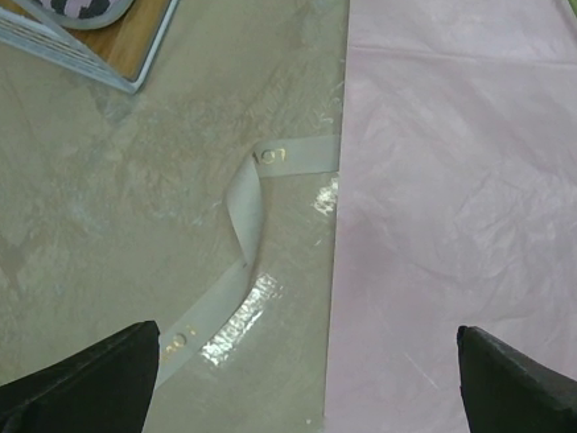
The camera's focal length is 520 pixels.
Depth to the cream ribbon at [244, 227], please. Answer in inches. Roughly is fine.
13 in

Depth to point [233, 37], please. Answer in inches. Roughly is fine.
14 in

Depth to point [83, 135], please. Answer in inches. Roughly is fine.
15 in

Depth to point [283, 264], please. Answer in inches. Roughly is fine.
14 in

Depth to point [77, 82], please. Answer in inches. Roughly is fine.
15 in

Depth to point [576, 339], please. Answer in inches. Roughly is fine.
13 in

